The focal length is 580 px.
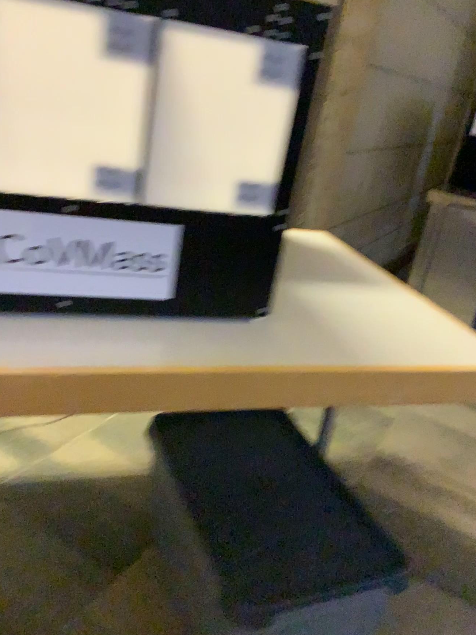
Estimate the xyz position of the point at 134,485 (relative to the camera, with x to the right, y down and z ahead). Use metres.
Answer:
(-0.30, 0.49, 1.70)

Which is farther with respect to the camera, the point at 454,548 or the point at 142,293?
the point at 454,548

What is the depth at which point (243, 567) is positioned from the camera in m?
1.07

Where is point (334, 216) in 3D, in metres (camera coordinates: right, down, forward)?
(0.44, -0.46, 2.64)

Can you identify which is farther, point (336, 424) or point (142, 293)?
point (336, 424)

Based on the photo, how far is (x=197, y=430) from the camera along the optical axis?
4.72 feet

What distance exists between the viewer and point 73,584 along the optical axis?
1358mm

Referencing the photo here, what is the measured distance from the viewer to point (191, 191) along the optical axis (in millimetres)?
919

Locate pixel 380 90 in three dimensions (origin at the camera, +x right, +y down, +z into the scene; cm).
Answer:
(73, -116, 293)

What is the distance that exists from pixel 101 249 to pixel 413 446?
5.34 ft

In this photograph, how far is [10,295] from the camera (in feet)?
3.01

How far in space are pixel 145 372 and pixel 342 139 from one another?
178 cm

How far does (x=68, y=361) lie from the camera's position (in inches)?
32.0

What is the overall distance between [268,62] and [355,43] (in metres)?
1.41

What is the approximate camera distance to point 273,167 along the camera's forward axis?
0.95m

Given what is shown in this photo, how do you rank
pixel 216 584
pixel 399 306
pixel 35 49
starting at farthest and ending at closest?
pixel 399 306, pixel 216 584, pixel 35 49

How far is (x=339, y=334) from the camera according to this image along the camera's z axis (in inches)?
42.2

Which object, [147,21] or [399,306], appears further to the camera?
[399,306]

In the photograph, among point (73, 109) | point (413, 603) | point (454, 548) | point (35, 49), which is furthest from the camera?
point (454, 548)

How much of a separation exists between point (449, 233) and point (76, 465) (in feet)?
6.65

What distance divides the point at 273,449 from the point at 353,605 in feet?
1.34

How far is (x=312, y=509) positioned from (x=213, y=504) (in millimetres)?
213

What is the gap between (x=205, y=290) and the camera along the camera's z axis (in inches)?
39.3
